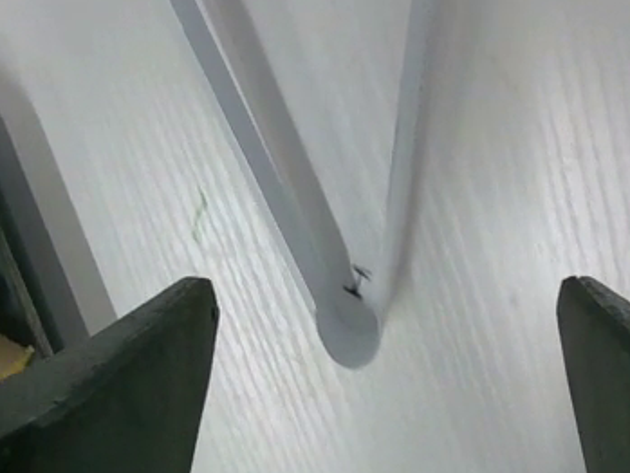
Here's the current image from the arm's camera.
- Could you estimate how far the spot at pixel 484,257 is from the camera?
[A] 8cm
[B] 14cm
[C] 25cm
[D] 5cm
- [C] 25cm
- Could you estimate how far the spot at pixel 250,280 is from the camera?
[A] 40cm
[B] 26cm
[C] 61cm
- [B] 26cm
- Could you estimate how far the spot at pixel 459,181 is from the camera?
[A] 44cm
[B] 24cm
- [B] 24cm
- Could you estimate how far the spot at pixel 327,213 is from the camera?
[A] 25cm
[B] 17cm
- [A] 25cm
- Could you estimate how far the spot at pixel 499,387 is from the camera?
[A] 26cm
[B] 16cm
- [A] 26cm
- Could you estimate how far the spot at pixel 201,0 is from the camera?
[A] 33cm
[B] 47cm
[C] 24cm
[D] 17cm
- [C] 24cm
